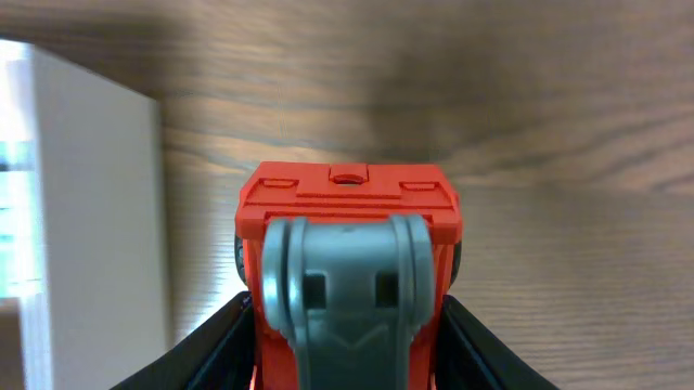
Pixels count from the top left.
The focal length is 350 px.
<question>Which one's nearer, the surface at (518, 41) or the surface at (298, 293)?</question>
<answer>Out of the surface at (518, 41) and the surface at (298, 293), closest to the camera is the surface at (298, 293).</answer>
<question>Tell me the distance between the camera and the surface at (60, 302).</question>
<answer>The camera sees the surface at (60, 302) at a depth of 151 millimeters.</answer>
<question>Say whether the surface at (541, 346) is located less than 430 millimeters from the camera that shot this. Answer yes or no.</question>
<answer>yes</answer>
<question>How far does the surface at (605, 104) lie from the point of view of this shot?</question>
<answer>The surface at (605, 104) sits 241 millimeters from the camera.</answer>
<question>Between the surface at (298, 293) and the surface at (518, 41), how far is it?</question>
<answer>The surface at (298, 293) lies at a distance from the surface at (518, 41) of about 248 millimeters.</answer>
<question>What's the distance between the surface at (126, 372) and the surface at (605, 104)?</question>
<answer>The direct distance between the surface at (126, 372) and the surface at (605, 104) works out to 346 millimeters.</answer>
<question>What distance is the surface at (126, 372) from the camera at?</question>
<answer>The estimated depth of the surface at (126, 372) from the camera is 195 millimeters.</answer>
